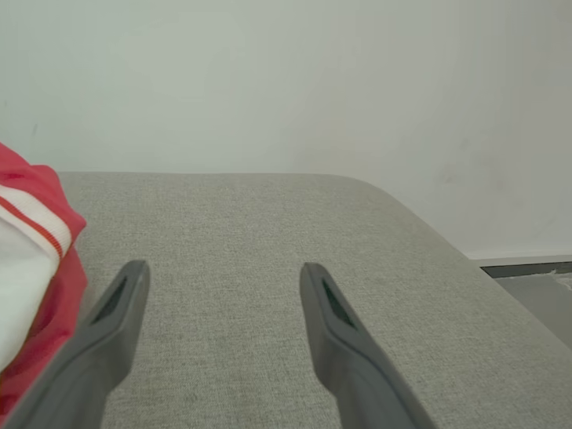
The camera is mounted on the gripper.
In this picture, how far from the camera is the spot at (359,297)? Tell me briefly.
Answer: 0.28 meters or so.
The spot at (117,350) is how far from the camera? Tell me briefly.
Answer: Roughly 0.08 meters.
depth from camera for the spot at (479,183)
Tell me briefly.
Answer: Roughly 0.81 meters from the viewpoint.
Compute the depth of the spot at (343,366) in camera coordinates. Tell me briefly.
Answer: I'd say 0.08 meters.
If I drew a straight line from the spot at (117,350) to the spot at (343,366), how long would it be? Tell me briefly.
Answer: Around 0.05 meters, point to point.
